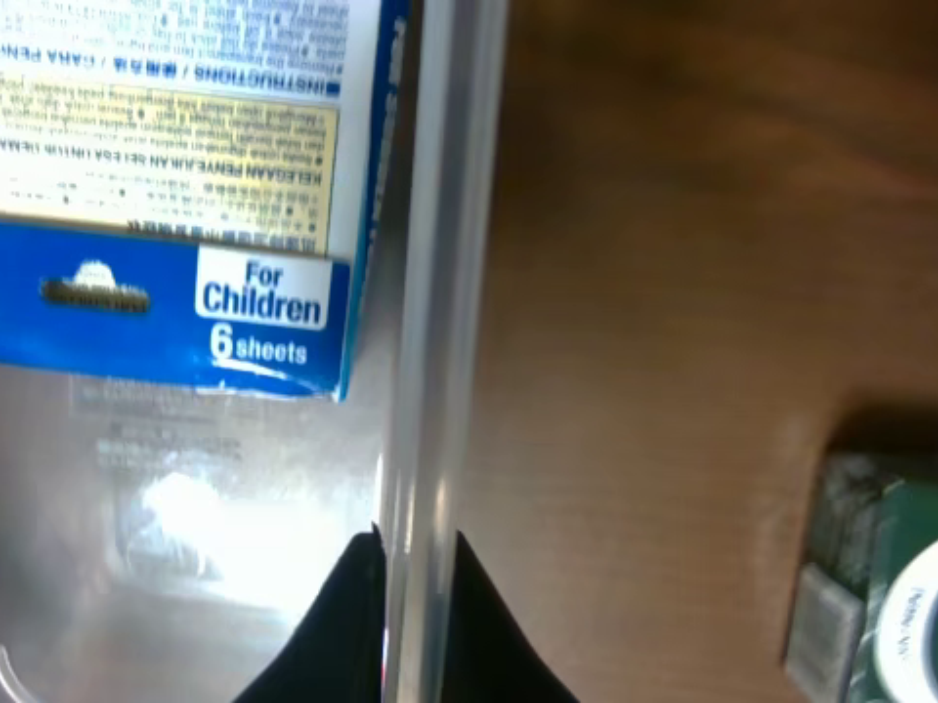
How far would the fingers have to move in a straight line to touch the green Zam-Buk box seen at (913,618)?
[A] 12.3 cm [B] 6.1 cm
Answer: [A]
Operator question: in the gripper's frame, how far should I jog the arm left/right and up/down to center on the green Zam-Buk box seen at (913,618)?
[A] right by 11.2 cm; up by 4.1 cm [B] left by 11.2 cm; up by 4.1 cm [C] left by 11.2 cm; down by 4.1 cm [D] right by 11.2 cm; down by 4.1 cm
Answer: [D]
